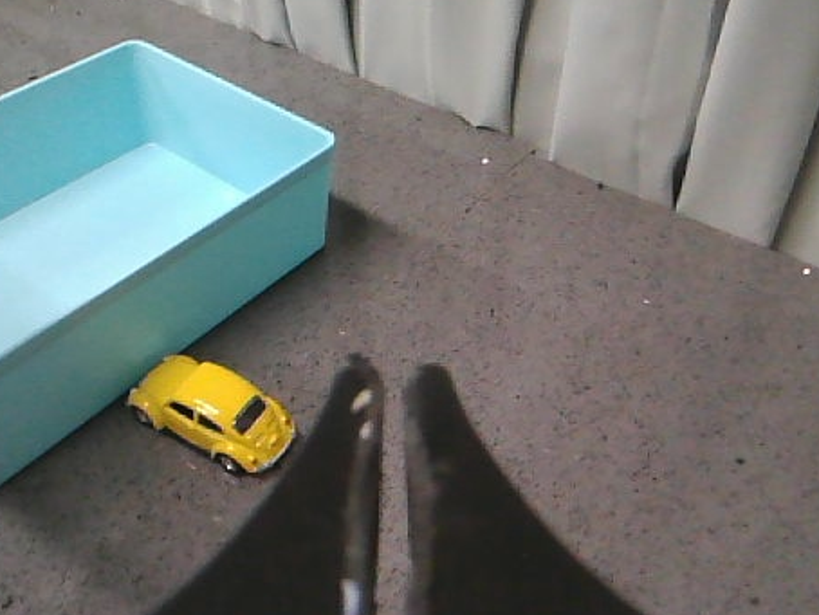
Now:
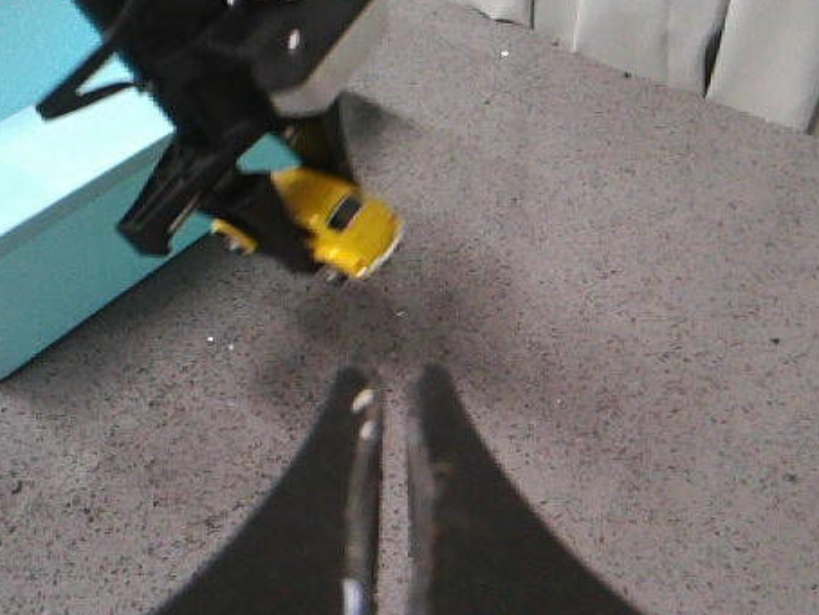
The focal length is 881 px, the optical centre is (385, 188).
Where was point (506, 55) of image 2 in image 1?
[486, 162]
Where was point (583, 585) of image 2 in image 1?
on the gripper
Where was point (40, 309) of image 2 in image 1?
[34, 421]
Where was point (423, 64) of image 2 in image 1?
[407, 169]
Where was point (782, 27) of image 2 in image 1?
[744, 152]
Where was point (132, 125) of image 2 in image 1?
[132, 232]
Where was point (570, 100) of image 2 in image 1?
[547, 209]
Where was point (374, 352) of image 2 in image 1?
hidden
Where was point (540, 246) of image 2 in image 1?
[517, 358]
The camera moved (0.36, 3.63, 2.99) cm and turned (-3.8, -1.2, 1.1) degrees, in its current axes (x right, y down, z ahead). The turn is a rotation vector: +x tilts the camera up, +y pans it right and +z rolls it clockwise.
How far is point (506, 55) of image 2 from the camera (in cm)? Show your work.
Same point in image 1: (486, 162)
Lens distortion: small
Corrected for the turn = (486, 162) rotated by (3.8, 1.2, -1.1) degrees = (504, 101)
Disparity in y = 101 - 55 = 46 px
Pixels from centre = 101 - 188 = -87 px
Depth = (focal length * move down - pixels from centre * move ahead) / disparity = (881 * 3.63 - (-87) * 2.99) / 46 = (3198.03 - (-260.13)) / 46 = 3458.16 / 46 = 75.2 cm
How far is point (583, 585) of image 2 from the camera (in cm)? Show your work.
Same point in image 1: it moves with the camera, so can't triangulate
Depth by eye: about 6.6 cm
